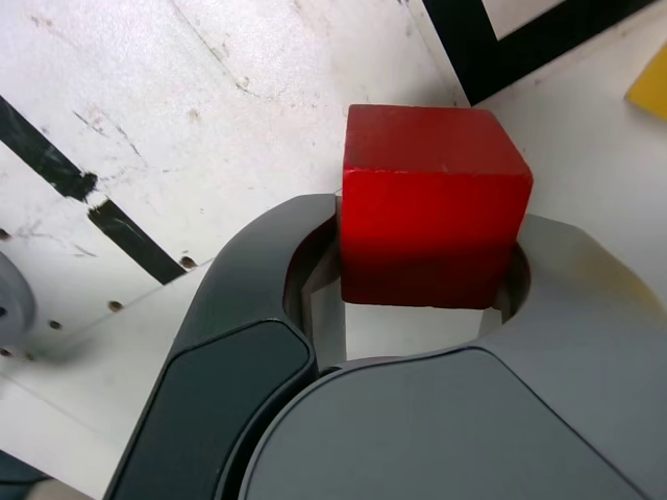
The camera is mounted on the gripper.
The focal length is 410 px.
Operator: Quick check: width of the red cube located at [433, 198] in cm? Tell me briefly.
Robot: Approximately 3.9 centimeters.
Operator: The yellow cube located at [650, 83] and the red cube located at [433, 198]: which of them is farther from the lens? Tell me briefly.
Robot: The yellow cube is further away.
